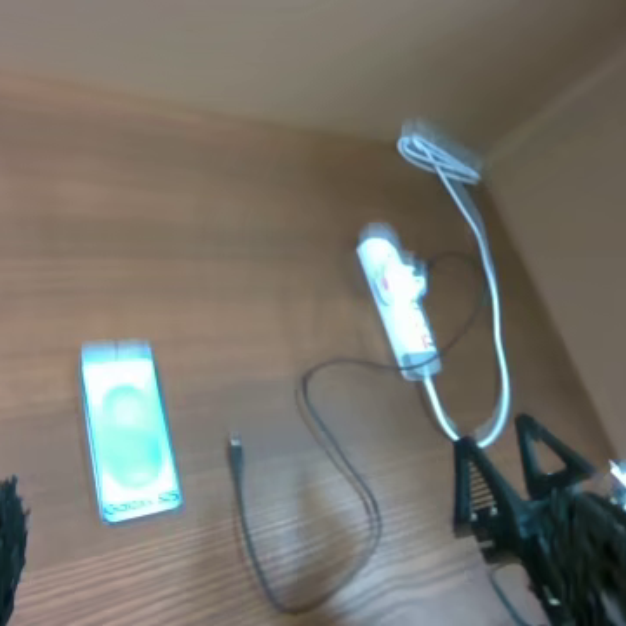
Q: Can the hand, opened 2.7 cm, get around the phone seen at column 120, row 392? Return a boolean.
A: False
